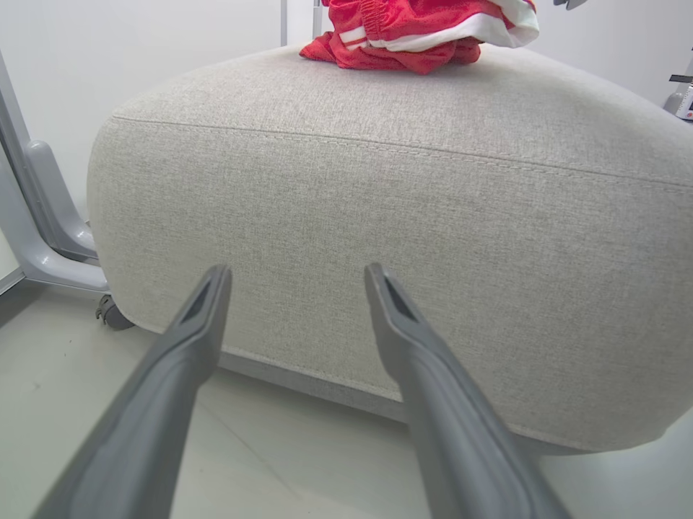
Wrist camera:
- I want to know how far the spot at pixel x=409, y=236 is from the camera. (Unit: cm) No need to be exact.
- 24 cm.
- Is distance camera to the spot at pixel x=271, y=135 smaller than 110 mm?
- No.
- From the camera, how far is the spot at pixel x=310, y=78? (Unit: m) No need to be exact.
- 0.29 m.
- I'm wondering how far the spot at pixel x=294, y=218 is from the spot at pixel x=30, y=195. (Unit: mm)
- 501 mm.
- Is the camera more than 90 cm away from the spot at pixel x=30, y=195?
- No.
